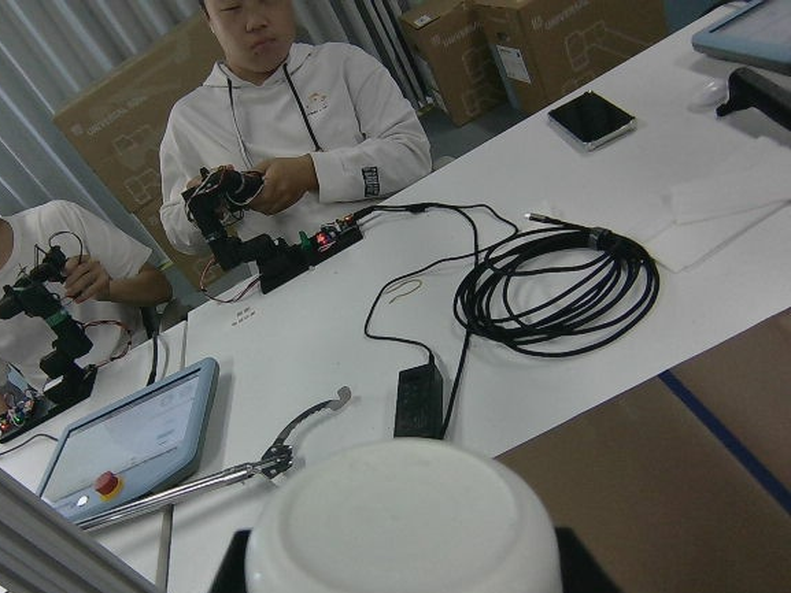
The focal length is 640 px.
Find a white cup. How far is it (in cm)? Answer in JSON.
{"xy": [405, 547], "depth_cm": 11.2}
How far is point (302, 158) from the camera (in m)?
1.265
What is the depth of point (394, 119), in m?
1.348
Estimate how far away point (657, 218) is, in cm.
75.6
